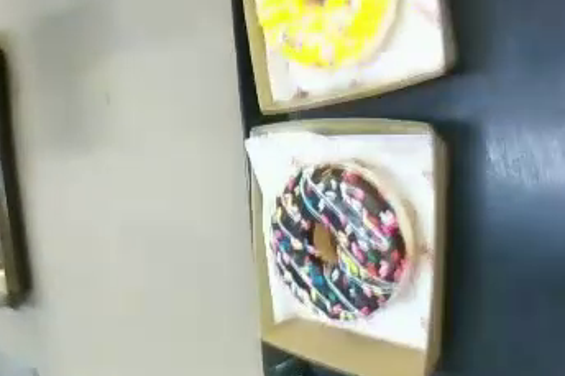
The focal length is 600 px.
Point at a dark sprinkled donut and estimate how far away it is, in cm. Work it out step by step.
Position in the image: (334, 196)
Opposite edges: (288, 182), (387, 301)
Span in pixels = sqrt((387 - 288)^2 + (301 - 182)^2) = 155 px
True span: about 8.8 cm
Depth = focal length * true span / span in pixels = 600 * 8.8 / 155 = 34.1 cm
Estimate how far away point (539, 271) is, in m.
0.276
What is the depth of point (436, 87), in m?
0.301
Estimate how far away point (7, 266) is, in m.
0.773
